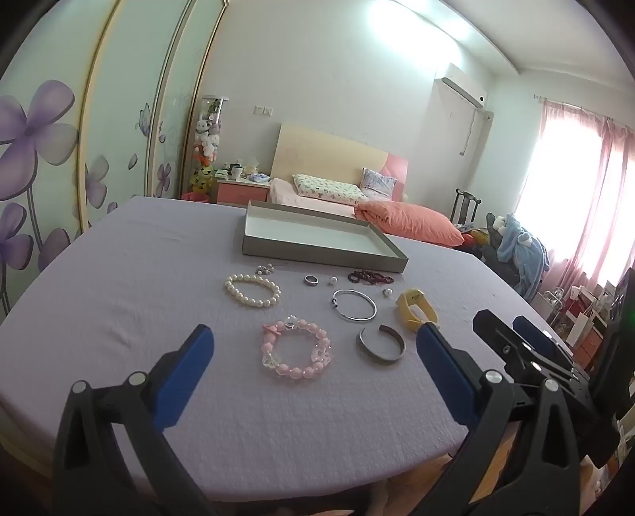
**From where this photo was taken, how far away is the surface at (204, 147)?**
approx. 72.1 in

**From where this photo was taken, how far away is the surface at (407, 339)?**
approx. 12.3 in

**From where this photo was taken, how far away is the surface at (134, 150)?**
approx. 38.4 in

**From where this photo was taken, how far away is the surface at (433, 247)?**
approx. 29.0 in

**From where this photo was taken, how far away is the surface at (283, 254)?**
approx. 16.4 in

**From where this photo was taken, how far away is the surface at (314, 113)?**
approx. 83.4 in

